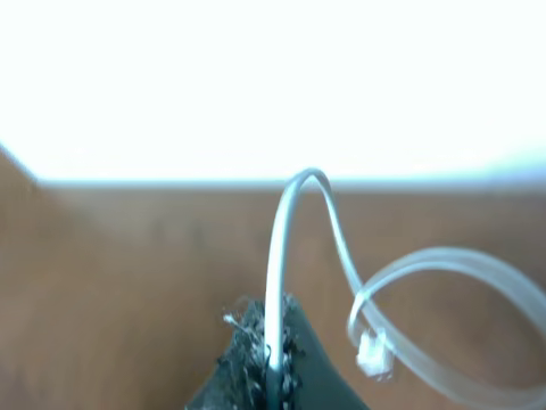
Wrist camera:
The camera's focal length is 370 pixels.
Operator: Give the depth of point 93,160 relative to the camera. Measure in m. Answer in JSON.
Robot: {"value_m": 0.682}
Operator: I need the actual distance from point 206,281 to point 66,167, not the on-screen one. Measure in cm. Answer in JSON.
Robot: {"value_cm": 50.1}
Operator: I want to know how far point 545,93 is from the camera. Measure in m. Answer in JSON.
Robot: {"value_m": 0.304}
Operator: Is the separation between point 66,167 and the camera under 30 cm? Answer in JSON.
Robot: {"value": false}
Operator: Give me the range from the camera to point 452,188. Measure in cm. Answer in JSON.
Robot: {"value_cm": 39.2}
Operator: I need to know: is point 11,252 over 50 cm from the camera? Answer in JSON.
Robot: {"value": true}
